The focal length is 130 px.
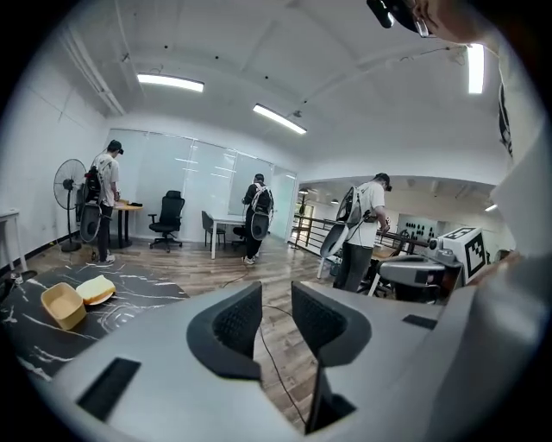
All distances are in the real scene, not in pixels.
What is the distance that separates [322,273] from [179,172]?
11.867ft

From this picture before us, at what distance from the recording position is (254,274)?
6.362 ft

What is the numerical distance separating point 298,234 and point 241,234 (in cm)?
197.5

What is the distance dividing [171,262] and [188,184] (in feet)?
5.65

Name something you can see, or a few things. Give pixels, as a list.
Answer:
- tan box [61,305]

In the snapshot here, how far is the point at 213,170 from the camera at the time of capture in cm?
275.9

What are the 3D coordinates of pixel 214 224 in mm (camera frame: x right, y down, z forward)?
(-1054, 74, 2103)

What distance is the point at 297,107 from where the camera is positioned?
8.171ft

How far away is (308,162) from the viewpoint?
3848mm

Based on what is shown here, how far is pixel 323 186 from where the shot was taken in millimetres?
4058

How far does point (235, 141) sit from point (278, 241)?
3234 mm

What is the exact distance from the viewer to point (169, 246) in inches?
84.75

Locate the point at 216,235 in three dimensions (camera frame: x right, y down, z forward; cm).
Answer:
(-140.9, 35.2, 293.8)

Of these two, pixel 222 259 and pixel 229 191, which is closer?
pixel 222 259

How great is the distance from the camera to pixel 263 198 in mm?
2096

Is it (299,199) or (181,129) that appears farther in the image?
(299,199)

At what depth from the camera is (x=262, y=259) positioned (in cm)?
259.6

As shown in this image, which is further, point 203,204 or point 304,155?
point 304,155
